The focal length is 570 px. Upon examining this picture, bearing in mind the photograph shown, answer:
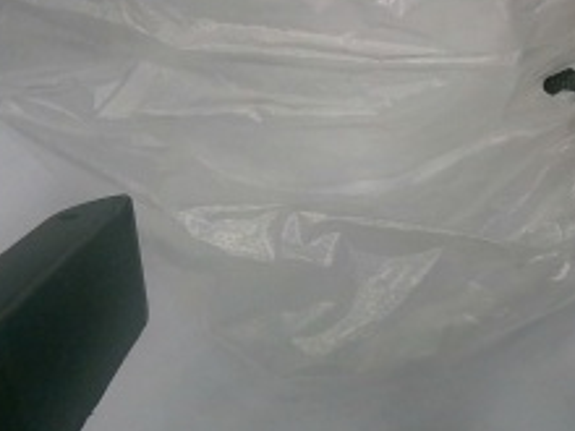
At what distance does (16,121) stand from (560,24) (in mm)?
145

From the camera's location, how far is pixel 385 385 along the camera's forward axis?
14.3 cm

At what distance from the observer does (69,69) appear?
0.160 meters

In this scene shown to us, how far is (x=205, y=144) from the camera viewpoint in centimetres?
15.8

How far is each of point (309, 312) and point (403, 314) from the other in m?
0.021

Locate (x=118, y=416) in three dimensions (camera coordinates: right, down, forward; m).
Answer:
(-0.044, 0.053, 0.153)

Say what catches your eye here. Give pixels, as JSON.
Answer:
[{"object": "clear plastic bag", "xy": [356, 142]}]

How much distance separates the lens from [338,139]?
0.499ft

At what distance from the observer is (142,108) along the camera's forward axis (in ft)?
0.513

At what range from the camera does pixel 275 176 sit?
0.165m

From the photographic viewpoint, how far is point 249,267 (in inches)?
4.95

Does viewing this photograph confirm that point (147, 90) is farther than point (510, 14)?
Yes

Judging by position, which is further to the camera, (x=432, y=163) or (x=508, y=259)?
(x=432, y=163)

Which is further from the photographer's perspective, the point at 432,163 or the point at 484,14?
the point at 432,163

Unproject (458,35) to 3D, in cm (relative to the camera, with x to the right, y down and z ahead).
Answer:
(3.9, -4.1, 12.7)

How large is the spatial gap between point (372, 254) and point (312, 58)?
0.050m

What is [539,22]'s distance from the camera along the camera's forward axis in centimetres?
12.8
